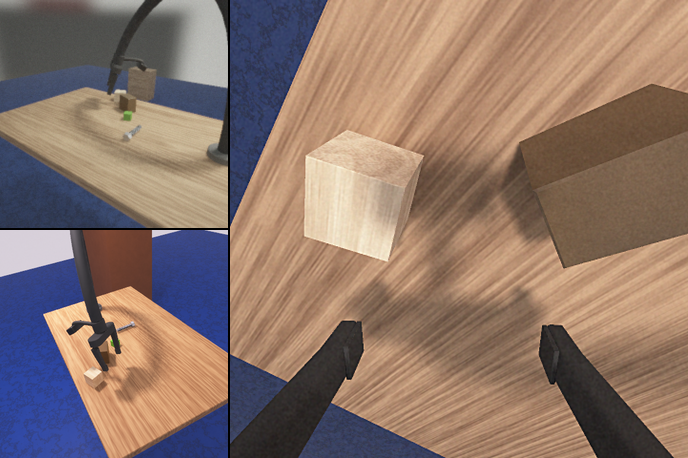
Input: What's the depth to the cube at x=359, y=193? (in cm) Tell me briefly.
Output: Approximately 14.3 centimeters.
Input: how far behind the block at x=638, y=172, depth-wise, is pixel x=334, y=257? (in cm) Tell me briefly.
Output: 12.4 centimeters.
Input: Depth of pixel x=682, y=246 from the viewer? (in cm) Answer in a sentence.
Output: I'd say 19.8 centimeters.
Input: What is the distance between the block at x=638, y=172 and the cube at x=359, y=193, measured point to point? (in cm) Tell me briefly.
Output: Roughly 11.8 centimeters in a straight line.
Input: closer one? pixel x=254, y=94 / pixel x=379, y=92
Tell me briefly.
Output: Closer: pixel x=379, y=92
